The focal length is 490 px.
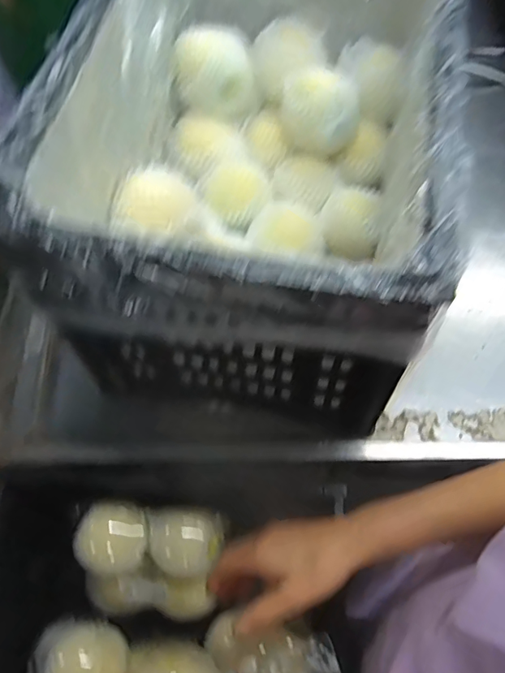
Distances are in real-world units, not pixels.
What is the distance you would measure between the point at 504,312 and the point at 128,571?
1.955 ft

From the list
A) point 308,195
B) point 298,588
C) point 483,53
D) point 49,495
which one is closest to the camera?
point 298,588

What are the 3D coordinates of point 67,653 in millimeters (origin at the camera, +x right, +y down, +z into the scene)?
(-205, 358, 512)

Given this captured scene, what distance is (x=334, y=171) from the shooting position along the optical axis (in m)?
0.661

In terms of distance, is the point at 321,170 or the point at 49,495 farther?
the point at 321,170

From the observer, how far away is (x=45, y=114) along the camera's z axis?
1.410 ft

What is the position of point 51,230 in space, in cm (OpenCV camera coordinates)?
(-13.1, -6.5, 35.8)

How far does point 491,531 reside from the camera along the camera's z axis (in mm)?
322

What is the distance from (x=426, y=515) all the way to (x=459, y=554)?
0.080 meters

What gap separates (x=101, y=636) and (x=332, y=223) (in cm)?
56.3

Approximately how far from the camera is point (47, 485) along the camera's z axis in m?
0.582

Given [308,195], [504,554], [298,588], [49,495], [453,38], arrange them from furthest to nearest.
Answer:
[308,195], [49,495], [453,38], [298,588], [504,554]

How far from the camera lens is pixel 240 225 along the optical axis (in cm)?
62.0

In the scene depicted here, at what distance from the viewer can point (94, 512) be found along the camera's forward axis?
0.599 metres

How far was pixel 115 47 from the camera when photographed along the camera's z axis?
1.713 ft

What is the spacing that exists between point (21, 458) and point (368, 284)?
424 mm

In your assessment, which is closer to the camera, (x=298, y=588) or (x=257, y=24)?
(x=298, y=588)

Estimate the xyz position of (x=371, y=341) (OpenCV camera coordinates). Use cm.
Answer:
(9.7, 0.8, 38.3)

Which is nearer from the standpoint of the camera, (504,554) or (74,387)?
(504,554)

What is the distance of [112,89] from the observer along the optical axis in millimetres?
529

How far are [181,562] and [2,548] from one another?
0.825ft

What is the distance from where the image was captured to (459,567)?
36.9 centimetres

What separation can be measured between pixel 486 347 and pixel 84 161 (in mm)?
511
